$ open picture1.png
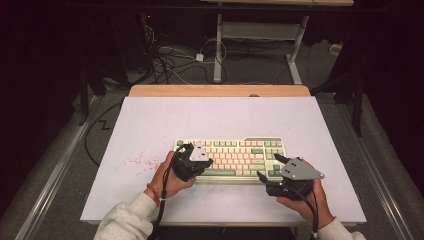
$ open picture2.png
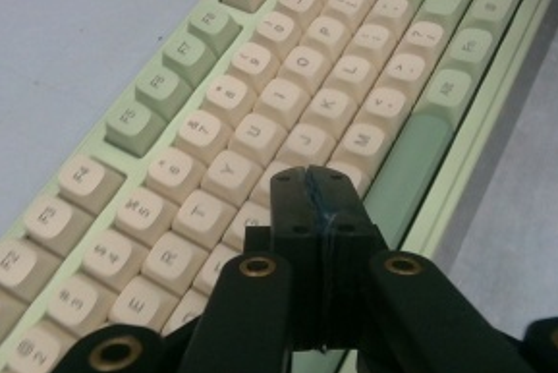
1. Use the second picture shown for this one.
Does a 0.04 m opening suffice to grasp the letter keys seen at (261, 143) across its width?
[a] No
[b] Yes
b
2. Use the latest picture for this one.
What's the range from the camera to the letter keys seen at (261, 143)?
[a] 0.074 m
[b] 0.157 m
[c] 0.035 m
b
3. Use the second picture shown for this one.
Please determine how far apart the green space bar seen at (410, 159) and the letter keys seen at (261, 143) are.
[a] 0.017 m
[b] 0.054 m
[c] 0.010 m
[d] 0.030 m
b
